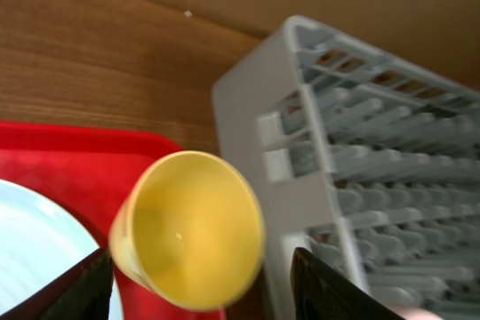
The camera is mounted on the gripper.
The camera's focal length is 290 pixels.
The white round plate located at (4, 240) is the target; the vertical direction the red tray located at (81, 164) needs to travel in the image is down.
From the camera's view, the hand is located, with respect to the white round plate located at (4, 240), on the right.
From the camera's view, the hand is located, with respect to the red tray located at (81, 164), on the right.
